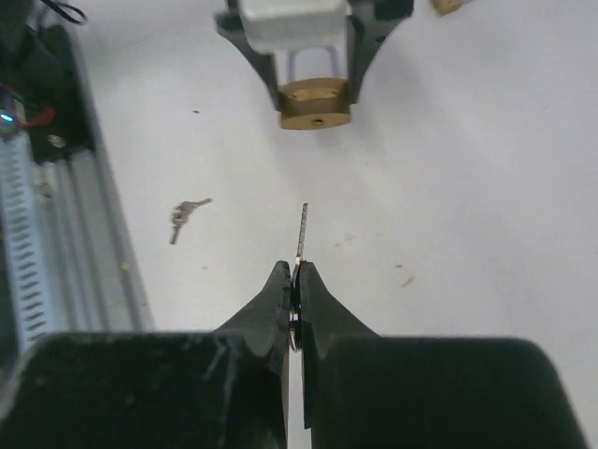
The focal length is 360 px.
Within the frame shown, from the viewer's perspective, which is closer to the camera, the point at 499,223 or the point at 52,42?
the point at 499,223

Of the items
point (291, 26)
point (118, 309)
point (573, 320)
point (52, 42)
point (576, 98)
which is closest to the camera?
point (291, 26)

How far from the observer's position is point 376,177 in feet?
1.206

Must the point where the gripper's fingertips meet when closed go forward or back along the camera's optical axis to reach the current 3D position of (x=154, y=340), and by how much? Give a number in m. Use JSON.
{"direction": "back", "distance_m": 0.115}

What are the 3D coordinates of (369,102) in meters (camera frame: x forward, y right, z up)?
(0.397, 0.076, 0.136)

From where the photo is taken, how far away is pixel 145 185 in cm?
38.8

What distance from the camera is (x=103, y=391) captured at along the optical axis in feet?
0.102

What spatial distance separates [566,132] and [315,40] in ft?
1.114

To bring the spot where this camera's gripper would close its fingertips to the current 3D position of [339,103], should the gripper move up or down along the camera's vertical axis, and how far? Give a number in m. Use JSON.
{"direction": "up", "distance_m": 0.113}

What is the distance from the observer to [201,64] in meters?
0.435

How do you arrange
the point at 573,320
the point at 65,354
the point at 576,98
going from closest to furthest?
1. the point at 65,354
2. the point at 573,320
3. the point at 576,98

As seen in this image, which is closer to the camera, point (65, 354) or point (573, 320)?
point (65, 354)

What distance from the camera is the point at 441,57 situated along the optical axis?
1.336ft

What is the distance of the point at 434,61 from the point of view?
40.7cm

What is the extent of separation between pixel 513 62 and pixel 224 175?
34.0 centimetres

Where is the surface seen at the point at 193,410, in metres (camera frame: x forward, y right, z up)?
(0.030, -0.009, -0.015)

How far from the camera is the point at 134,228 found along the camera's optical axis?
1.224 ft

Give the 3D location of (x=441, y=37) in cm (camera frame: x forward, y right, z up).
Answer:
(41.6, 16.3, 21.8)

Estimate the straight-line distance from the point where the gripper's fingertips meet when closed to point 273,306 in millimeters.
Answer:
53

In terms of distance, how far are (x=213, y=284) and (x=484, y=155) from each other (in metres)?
0.298

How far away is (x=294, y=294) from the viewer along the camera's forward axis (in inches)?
4.36

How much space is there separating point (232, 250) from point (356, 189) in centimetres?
13.7

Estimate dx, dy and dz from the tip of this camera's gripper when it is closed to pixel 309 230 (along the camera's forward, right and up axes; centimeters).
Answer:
(20.6, 1.0, 1.4)

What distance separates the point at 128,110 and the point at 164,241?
6.82 inches

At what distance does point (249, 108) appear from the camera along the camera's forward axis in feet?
1.339

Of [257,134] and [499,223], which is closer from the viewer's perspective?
[499,223]

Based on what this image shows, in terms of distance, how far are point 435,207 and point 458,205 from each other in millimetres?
22
